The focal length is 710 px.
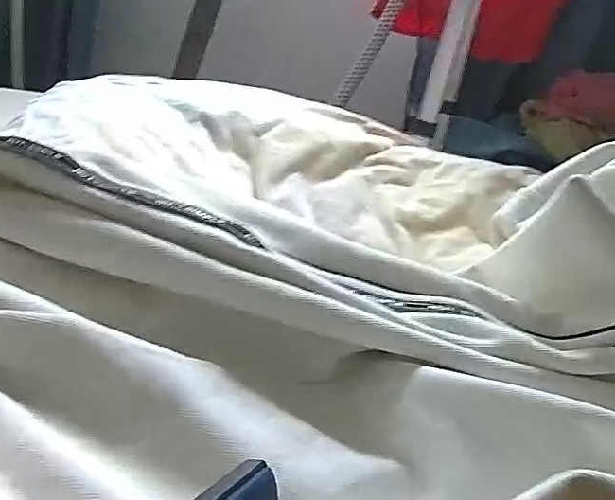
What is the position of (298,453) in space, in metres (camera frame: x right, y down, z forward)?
(-0.005, 0.083, 0.283)

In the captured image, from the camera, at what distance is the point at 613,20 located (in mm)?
1517

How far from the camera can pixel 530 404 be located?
11.91 inches

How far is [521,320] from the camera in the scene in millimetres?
399

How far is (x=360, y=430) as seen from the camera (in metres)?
0.318

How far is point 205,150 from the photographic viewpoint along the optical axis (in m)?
0.555

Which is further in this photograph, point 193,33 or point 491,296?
point 193,33

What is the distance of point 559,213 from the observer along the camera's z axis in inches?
15.95

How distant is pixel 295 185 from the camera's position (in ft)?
1.783

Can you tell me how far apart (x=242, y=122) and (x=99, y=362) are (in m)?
0.350

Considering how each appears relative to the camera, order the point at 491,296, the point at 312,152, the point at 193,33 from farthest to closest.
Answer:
the point at 193,33 → the point at 312,152 → the point at 491,296

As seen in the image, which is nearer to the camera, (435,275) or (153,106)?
(435,275)

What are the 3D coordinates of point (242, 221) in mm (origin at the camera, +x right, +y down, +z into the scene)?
(-42, -19, 454)

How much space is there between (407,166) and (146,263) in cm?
33.8

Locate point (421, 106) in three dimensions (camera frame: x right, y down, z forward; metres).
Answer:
(0.192, -0.251, 1.205)

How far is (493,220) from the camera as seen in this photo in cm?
56.4

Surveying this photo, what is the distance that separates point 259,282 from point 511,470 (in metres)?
0.151

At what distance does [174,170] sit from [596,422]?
1.104 feet

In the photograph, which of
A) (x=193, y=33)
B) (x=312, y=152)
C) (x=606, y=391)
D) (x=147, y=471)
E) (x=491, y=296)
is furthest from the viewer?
(x=193, y=33)

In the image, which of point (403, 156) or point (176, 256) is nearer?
point (176, 256)

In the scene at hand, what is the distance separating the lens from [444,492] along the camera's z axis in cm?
28.6

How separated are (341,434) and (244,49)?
1640 millimetres

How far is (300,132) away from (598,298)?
0.313 m
